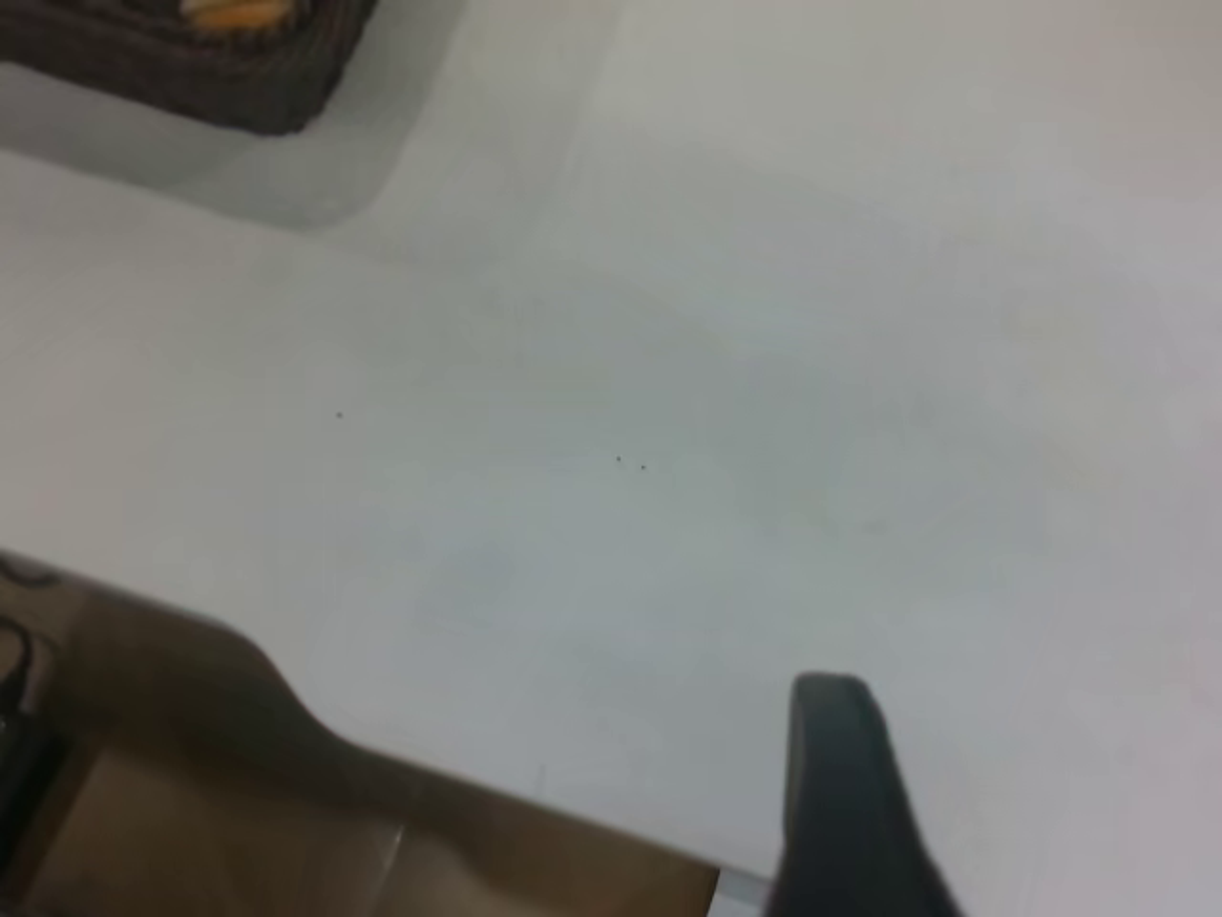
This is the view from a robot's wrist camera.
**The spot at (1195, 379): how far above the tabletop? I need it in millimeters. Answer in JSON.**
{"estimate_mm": 0}

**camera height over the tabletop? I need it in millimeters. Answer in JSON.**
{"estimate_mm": 410}

